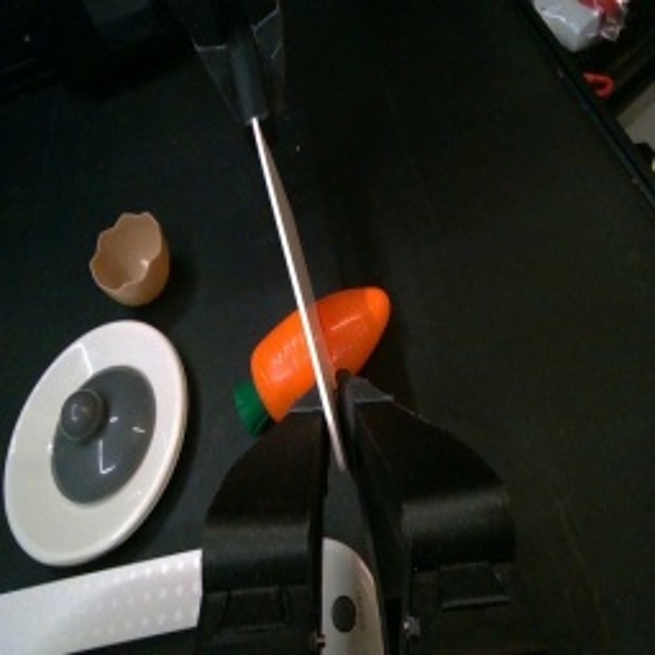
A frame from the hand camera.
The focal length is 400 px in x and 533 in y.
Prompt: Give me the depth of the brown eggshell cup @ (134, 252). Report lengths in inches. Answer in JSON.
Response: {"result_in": 10.2}

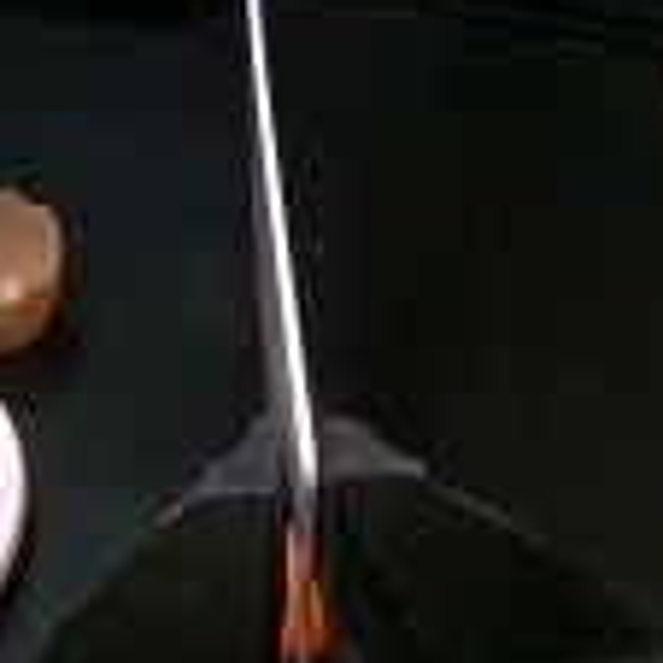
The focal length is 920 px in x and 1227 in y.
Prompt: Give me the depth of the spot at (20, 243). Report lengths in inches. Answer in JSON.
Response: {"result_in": 12.4}

